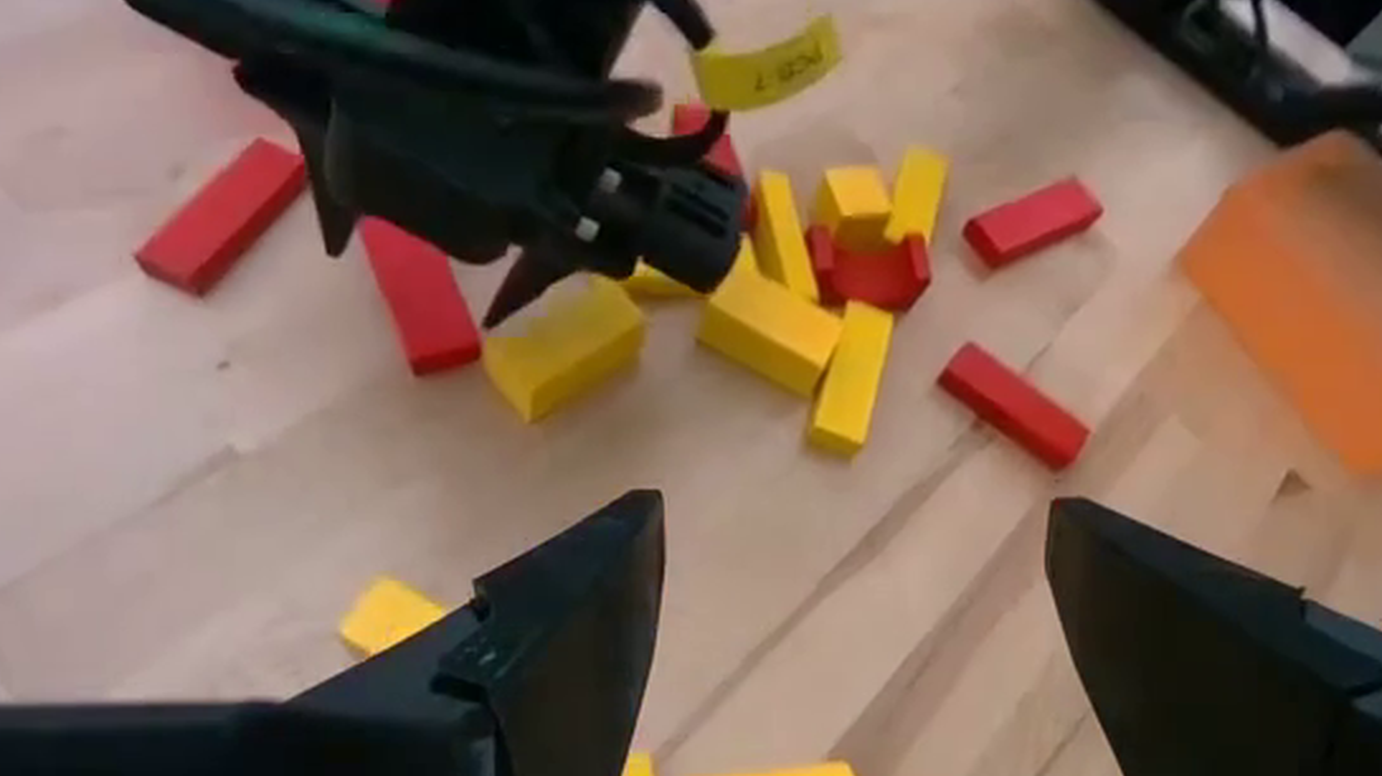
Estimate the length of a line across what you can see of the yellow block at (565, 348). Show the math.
Real span ~ 6.7 cm
Edges: (497, 390), (636, 306)
Span in pixels = sqrt((636 - 497)**2 + (390 - 306)**2) = 162 px
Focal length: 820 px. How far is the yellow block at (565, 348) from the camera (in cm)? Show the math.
Distance = focal length * real span / span in pixels = 820 * 6.7 / 162 = 33.9 cm
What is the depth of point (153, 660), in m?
0.272
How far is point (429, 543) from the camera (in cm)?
31.3
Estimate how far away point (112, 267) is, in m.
0.330
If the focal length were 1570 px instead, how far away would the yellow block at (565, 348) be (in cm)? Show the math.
Distance = focal length * real span / span in pixels = 1570 * 6.7 / 162 = 64.9 cm
